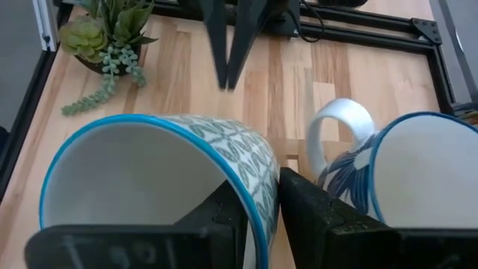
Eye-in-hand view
(1) How far should I advance the hand so its fingertips are level with the succulent @ (104,37) in centimeters?
Solution: Around 27cm to go.
(2) How far left or right should I steer the arm to line up with the succulent @ (104,37) in centimeters?
Solution: I'd say 21cm to the left.
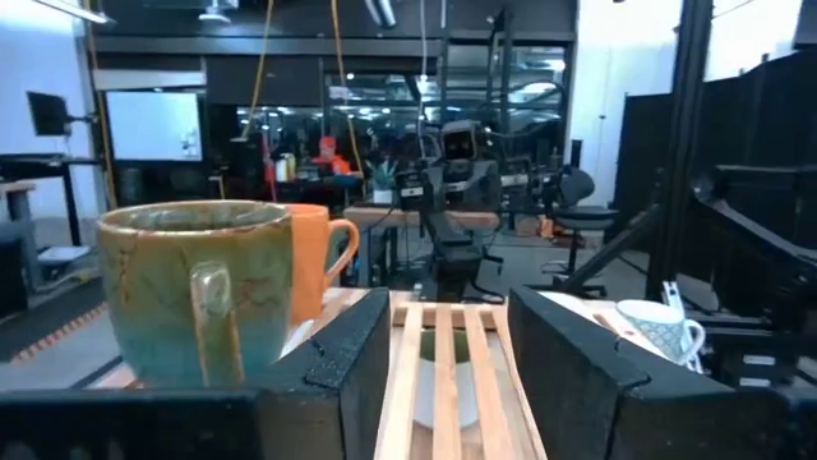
(3) How far should I advance the hand so its fingertips are level with the brown mug @ (193,288) in centimeters?
Solution: Around 6cm to go.
(4) How far left or right should I steer the arm to line up with the orange mug @ (314,256) in centimeters?
Solution: I'd say 10cm to the left.
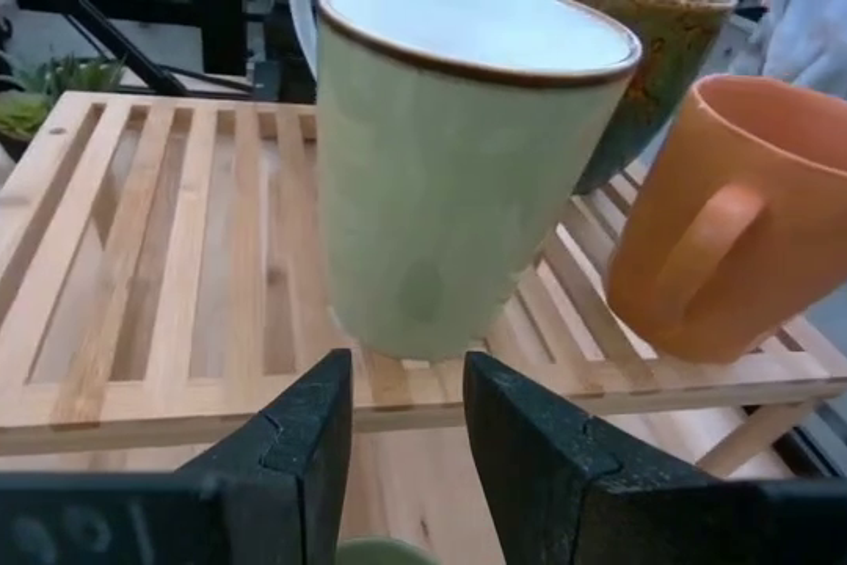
(5) How far should I advance the hand so its fingertips are level with the cream mug @ (458,173) in centimeters?
Solution: Around 5cm to go.
